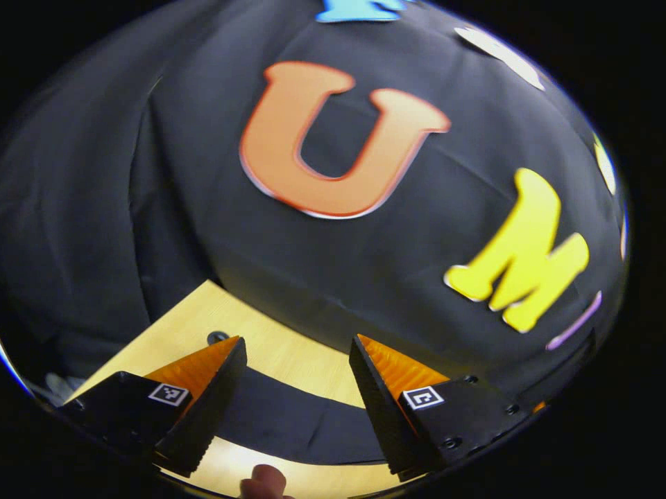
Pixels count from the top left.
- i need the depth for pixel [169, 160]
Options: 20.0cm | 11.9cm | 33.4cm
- 33.4cm
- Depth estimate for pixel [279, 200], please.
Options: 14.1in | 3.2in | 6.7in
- 14.1in
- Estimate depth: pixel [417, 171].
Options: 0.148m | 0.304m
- 0.304m
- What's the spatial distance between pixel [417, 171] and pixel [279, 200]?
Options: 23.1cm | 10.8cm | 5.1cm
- 23.1cm
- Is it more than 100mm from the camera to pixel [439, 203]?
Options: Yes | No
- Yes
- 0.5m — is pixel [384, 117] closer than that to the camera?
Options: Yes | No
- Yes
